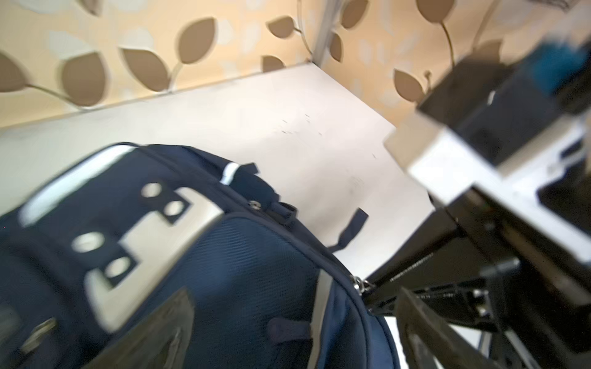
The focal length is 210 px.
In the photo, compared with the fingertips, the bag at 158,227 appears higher.
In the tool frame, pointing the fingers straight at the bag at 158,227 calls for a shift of 13.7 centimeters left and 4.3 centimeters down.
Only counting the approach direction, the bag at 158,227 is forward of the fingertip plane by 10.5 centimeters.
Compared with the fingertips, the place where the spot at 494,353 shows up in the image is lower.
